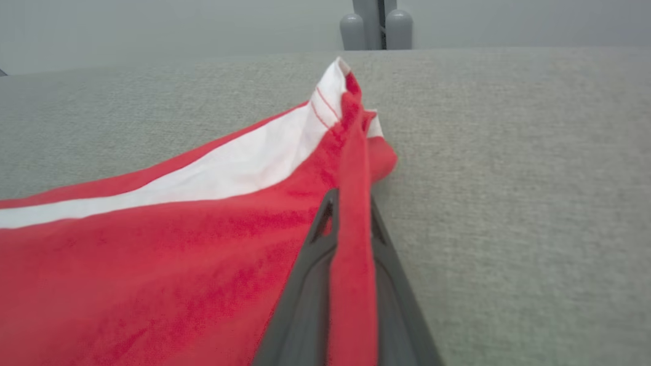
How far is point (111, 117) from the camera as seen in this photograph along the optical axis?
21.5 cm

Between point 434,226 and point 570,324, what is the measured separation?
5.3 cm

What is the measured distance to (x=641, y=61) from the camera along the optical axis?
15.3cm

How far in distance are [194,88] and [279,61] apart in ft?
0.209

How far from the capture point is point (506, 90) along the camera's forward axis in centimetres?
15.6

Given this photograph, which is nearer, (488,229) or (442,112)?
(488,229)

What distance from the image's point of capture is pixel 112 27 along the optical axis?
587mm

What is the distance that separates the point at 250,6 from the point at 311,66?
0.346 metres

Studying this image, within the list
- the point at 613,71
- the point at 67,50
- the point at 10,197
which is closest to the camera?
the point at 613,71

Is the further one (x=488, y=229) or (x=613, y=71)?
(x=613, y=71)

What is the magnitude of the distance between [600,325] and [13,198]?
28.5 centimetres

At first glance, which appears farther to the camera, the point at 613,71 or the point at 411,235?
the point at 613,71

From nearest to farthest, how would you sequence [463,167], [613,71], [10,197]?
[463,167]
[613,71]
[10,197]

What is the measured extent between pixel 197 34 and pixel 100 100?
1.231 ft

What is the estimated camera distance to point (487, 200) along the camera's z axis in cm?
11.8

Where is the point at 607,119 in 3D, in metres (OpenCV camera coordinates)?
(0.134, -0.031, 0.130)

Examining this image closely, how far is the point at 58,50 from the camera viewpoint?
0.683 m

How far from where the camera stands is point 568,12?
362 millimetres

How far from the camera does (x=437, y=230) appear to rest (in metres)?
0.115

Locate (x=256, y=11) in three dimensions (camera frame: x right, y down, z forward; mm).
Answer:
(-109, -271, 482)

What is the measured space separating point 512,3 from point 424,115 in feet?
1.177

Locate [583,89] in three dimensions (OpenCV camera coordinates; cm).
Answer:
(13.6, -5.0, 14.6)

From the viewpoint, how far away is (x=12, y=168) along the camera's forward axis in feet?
0.668
